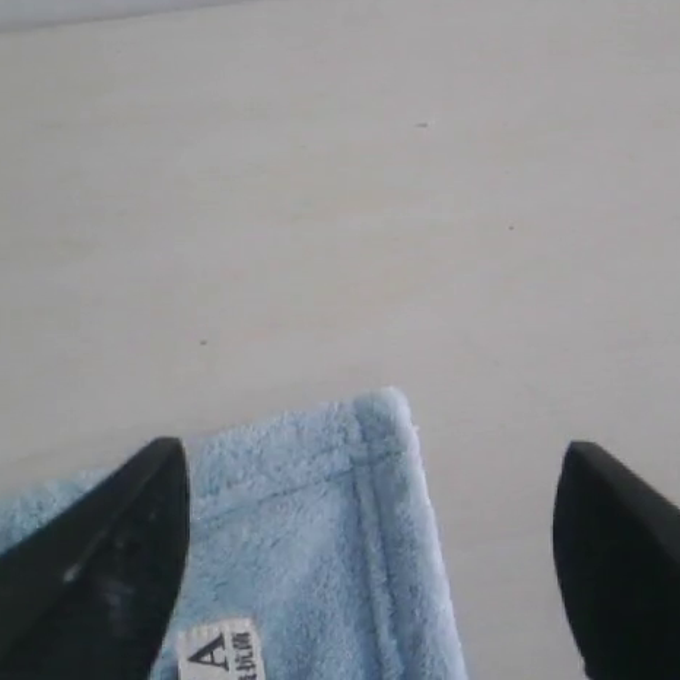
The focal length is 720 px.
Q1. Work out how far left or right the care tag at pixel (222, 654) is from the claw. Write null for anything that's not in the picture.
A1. Left 1.6 inches.

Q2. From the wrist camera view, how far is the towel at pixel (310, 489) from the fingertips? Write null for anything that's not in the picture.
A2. 3.9 inches.

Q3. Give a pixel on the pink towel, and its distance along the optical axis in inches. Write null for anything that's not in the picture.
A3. null

